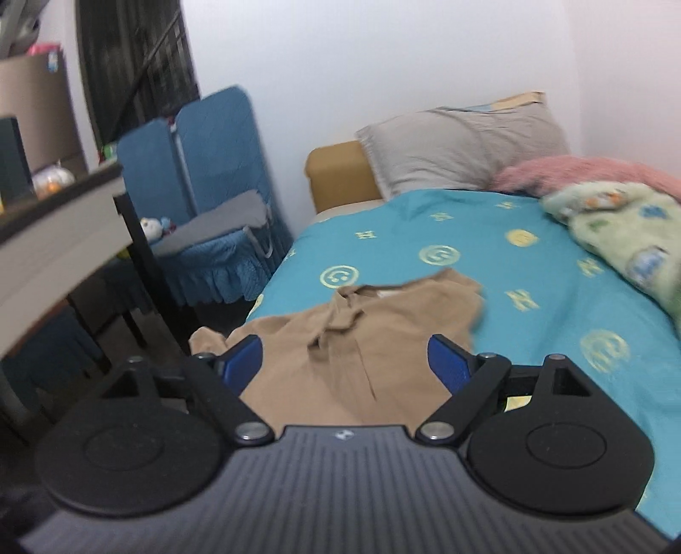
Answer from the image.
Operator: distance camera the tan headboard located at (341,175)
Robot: Around 103.1 centimetres
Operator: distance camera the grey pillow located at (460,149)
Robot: Around 86.0 centimetres
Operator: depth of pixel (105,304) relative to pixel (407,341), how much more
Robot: Around 94.5 centimetres
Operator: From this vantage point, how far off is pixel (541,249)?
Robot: Around 55.3 centimetres
